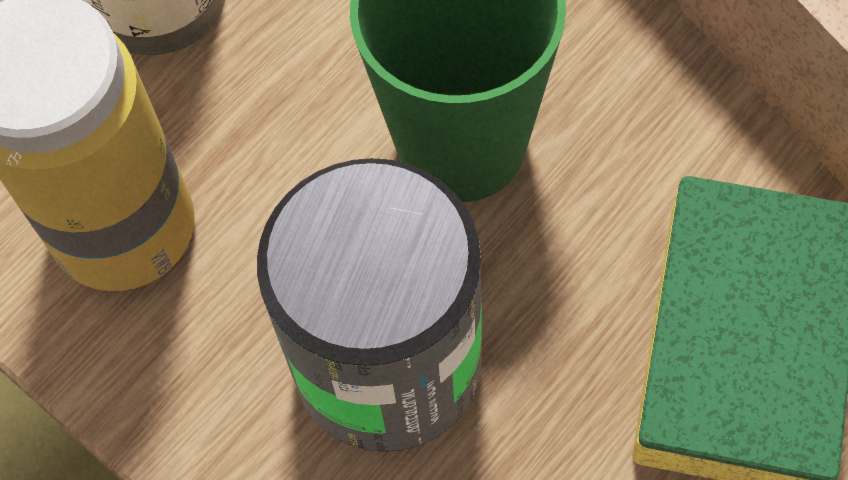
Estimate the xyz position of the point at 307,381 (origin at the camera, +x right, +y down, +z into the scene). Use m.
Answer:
(-0.041, 0.049, 0.505)

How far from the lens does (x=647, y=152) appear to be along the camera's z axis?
607 millimetres

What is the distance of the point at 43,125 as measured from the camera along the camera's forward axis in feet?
1.54

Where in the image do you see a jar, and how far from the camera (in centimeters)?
[87, 147], 48.5 centimeters

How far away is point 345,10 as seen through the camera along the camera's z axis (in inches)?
25.25

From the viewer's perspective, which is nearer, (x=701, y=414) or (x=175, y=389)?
(x=701, y=414)

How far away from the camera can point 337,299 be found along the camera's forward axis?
46.7 cm

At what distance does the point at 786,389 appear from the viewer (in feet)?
1.74

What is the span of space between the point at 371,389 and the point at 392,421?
39 mm

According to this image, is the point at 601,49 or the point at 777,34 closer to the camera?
the point at 777,34

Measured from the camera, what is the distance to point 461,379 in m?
0.52

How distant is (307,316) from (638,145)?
0.20 meters

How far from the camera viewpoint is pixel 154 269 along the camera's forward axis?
578 millimetres

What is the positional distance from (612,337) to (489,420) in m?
0.06

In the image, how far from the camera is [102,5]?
605mm

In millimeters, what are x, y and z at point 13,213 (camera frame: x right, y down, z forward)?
(-172, -11, 607)

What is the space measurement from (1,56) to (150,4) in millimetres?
129
